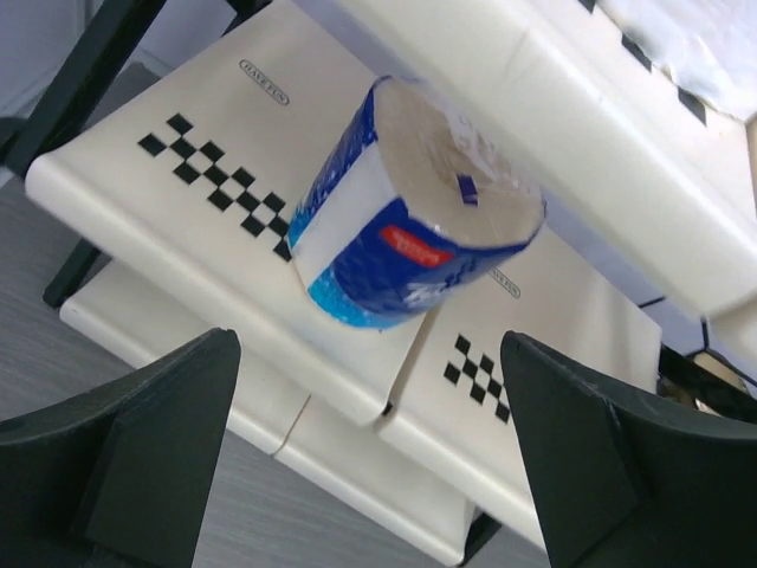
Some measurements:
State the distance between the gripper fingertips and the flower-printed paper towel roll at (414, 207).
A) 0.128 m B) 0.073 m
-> B
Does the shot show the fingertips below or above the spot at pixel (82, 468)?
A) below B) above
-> B
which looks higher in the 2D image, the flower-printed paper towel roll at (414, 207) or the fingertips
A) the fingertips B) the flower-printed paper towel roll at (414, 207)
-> B
